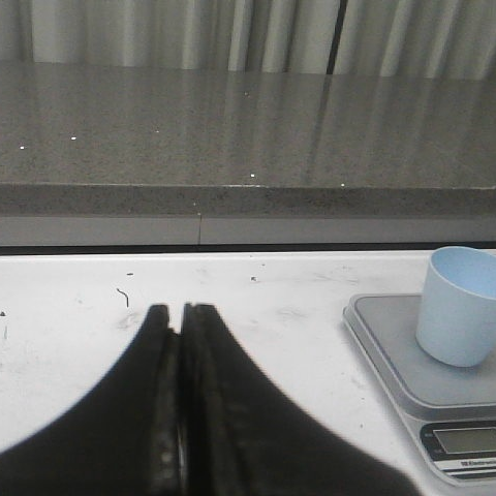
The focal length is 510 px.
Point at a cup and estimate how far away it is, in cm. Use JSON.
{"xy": [467, 299], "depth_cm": 39.4}
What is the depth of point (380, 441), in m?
0.409
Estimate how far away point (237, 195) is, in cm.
60.9
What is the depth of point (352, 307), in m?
0.504
